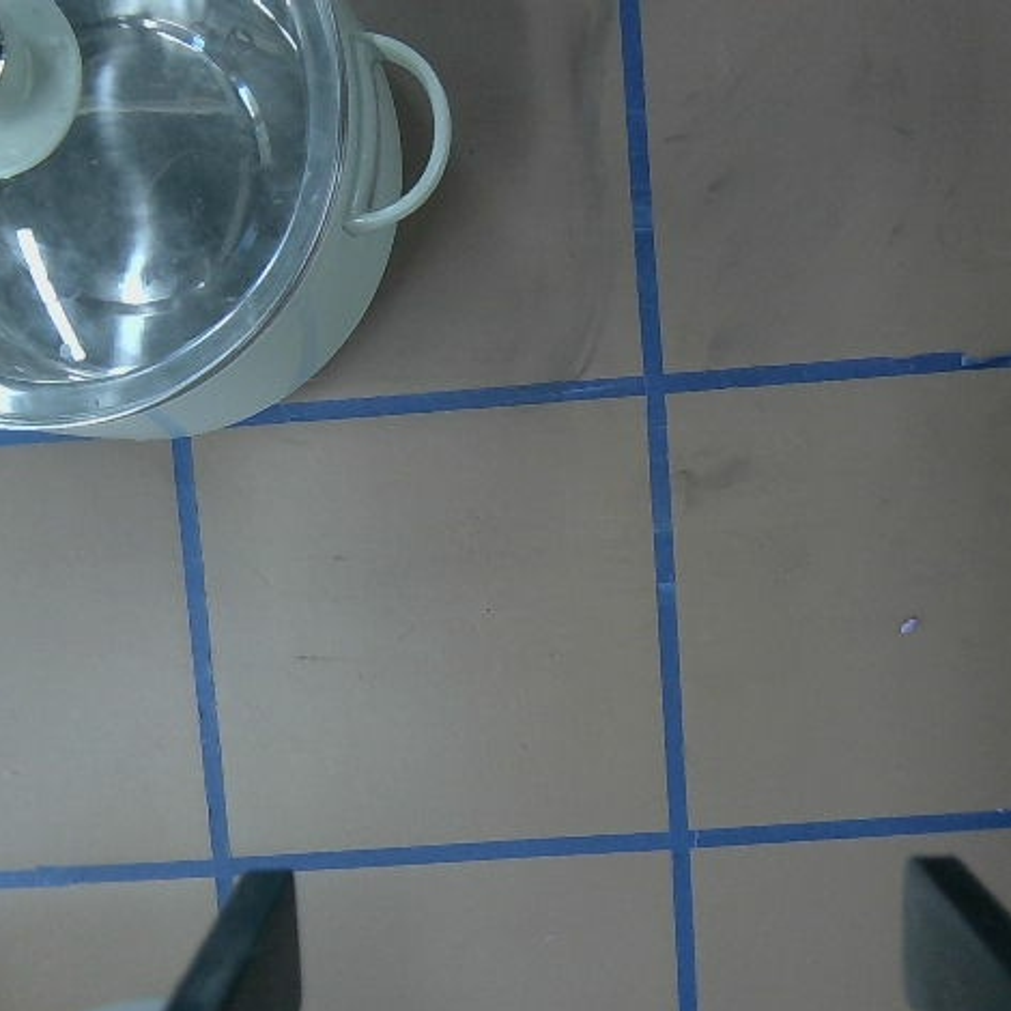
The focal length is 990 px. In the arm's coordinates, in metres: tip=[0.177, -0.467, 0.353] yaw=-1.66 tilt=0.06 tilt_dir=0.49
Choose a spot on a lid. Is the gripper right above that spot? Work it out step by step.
Lid: at (76, 205)
Spot straight below the gripper: (569, 601)
Offset right in the image ≈ -0.209 m
Offset up in the image ≈ 0.184 m
Image right, in the arm's axes = (cos(yaw), sin(yaw)) = (cos(-1.66), sin(-1.66)) = (-0.089, -0.996)
Image up, in the arm's axes = (-sin(yaw), cos(yaw)) = (0.996, -0.089)
Move = offset right * image right + offset up * image up = -0.209 * (-0.089, -0.996) + 0.184 * (0.996, -0.089) = (0.202, 0.192) m
Target = tip + move = (0.177, -0.467) + (0.202, 0.192) = (0.379, -0.275) m
Length of the move = sqrt(0.202^2 + 0.192^2) = 0.279 m
Lined up (within 0.02 m)? 0.279 >= 0.02, so no
